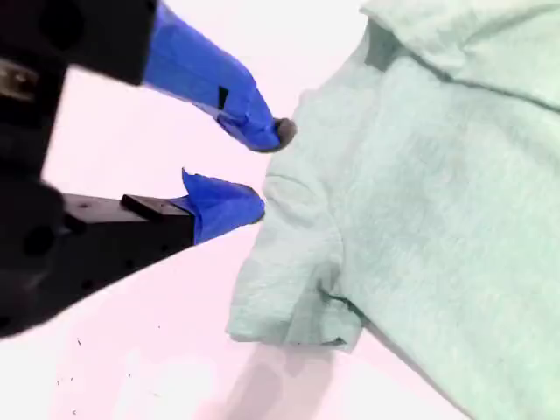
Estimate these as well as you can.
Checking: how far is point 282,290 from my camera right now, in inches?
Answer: 7.7 inches
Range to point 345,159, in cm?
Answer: 22.9 centimetres
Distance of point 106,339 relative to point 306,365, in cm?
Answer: 15.5 centimetres
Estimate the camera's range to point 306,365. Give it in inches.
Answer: 6.8 inches
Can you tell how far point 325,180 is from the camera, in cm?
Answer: 22.9 centimetres
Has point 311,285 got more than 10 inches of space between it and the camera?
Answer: no
